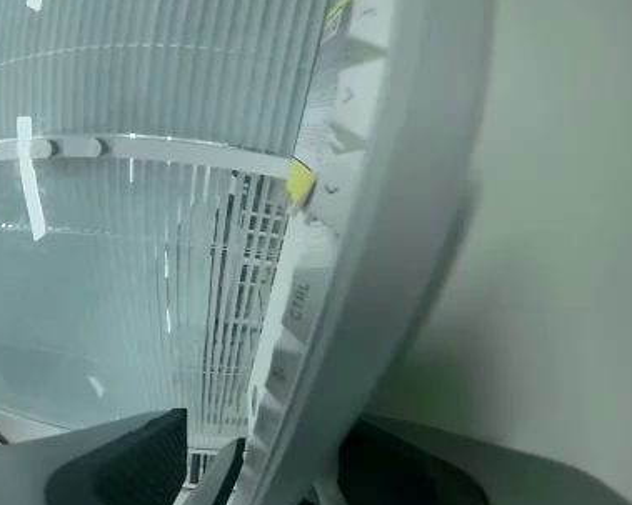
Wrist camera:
Estimate the distance from the camera to the spot at pixel (159, 127). [cm] Reply in plain English.
It's roughly 33.3 cm from the lens.
What distance separates the spot at pixel (72, 227) from the camera? [cm] Reply in plain English.
Roughly 34.5 cm.
How far are the spot at pixel (47, 305) and the spot at pixel (159, 127) from each other? [cm] Reply in plain English.
About 50.5 cm.
